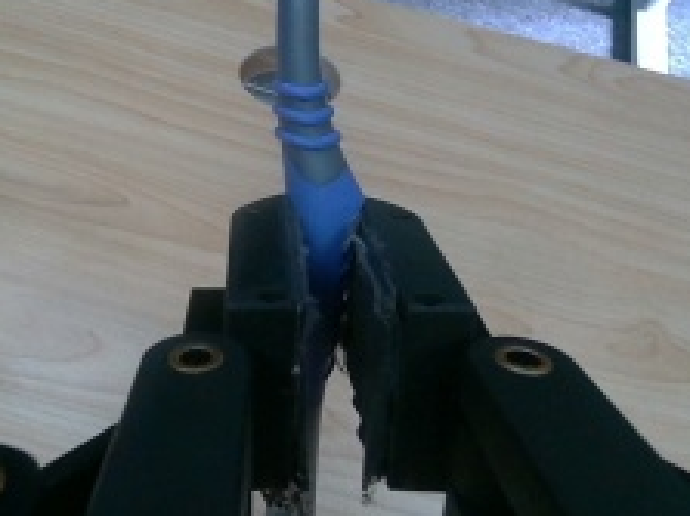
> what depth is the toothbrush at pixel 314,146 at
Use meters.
0.095 meters
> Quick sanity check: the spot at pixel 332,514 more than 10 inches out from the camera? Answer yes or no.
no
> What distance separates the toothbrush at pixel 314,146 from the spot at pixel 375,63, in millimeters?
264 millimeters
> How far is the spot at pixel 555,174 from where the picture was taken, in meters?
0.318 meters
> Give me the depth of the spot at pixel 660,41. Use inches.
57.7 inches
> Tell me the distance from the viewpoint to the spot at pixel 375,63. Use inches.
13.5 inches
